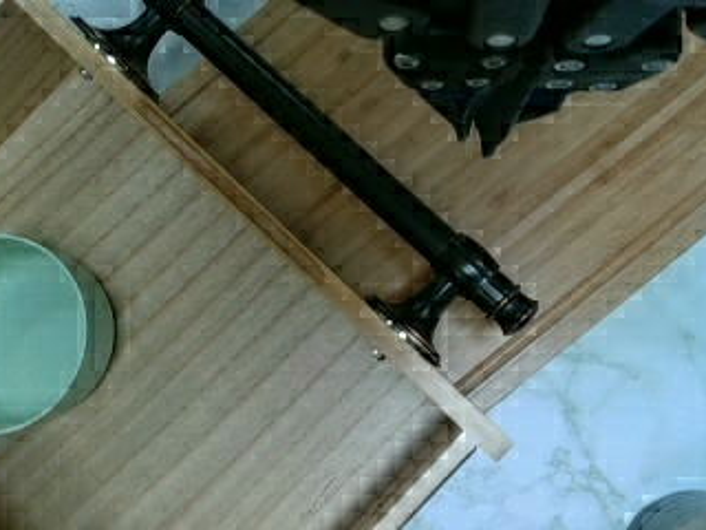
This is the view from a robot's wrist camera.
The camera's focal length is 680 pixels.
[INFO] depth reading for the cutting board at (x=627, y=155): 42.4 centimetres
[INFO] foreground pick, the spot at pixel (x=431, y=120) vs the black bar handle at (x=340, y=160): The black bar handle at (x=340, y=160)
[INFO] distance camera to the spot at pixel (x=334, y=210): 43.7 centimetres
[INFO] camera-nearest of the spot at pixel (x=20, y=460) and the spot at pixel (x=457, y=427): The spot at pixel (x=457, y=427)
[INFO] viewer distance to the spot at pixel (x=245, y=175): 44.2 centimetres
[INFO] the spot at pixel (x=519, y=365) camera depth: 41.7 centimetres
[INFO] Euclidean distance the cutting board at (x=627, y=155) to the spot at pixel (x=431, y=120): 12.3 centimetres
